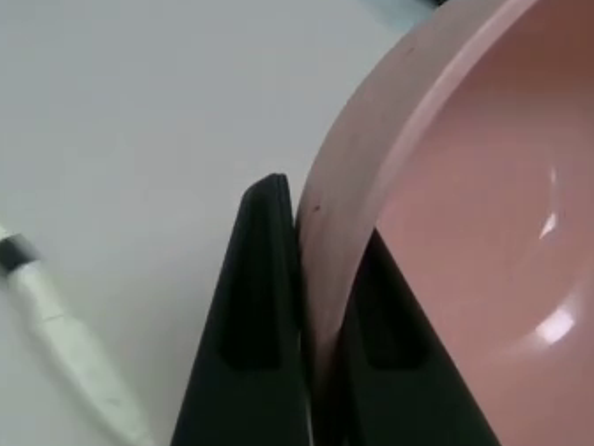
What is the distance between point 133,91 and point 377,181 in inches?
19.82

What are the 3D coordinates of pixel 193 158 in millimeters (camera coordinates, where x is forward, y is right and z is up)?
(511, -92, 57)

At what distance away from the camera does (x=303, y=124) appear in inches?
22.97

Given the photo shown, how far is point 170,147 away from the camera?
512mm

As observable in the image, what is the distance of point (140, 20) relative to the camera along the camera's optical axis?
0.609 meters

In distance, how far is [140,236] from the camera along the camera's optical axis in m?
0.446

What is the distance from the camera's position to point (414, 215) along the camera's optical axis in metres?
0.146

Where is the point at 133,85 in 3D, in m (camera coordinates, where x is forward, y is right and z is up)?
(0.545, -0.156, 0.131)

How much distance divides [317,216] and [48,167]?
0.418 m

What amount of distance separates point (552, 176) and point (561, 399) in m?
0.061

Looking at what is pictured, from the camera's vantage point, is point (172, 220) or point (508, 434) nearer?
point (508, 434)

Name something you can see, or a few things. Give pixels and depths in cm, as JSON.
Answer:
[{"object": "white utensil", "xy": [57, 331], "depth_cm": 37.0}, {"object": "bowl", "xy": [582, 225], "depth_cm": 16.2}]

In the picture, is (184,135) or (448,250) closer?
(448,250)

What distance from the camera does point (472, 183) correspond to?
0.493 feet

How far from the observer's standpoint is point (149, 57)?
1.895 feet

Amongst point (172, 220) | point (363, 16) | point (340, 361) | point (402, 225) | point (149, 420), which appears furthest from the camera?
point (363, 16)

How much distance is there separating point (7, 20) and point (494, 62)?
0.553 m

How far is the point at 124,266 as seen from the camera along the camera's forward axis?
0.426 m
